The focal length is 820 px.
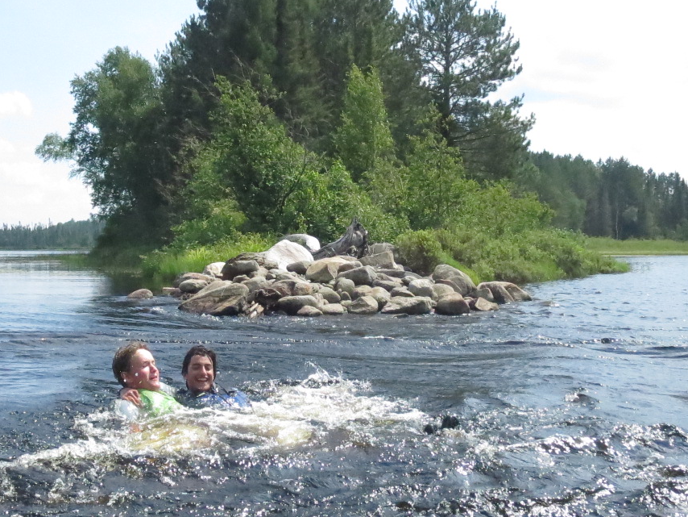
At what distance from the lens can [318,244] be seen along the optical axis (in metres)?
29.4

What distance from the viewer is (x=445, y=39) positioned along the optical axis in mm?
50355

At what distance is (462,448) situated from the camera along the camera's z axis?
7.33 metres

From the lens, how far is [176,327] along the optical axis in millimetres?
17401

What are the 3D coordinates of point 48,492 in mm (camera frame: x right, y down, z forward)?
(-2176, 1719, 5979)

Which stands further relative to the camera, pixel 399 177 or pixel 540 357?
pixel 399 177

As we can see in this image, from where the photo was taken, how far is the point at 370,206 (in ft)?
109

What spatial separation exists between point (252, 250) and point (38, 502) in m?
24.2

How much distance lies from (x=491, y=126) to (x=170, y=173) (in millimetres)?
19599

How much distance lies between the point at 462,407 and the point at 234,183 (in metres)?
25.3

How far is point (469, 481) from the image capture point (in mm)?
6367

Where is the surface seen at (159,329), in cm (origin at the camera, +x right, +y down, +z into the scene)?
(-385, 148, 1703)

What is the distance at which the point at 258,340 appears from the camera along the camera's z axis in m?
15.4

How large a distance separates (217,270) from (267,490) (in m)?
19.6

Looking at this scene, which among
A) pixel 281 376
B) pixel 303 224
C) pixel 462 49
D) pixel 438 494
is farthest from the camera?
pixel 462 49

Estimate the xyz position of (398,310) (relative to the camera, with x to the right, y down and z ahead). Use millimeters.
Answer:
(1357, 1291, 20686)

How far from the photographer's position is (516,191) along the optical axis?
53606 mm

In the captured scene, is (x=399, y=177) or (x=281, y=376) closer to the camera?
(x=281, y=376)

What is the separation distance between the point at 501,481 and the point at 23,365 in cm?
846

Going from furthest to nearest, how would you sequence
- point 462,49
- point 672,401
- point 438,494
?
point 462,49 > point 672,401 > point 438,494

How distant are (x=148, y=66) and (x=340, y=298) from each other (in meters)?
40.5

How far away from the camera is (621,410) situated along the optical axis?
9222 mm

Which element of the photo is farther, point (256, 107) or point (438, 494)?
point (256, 107)
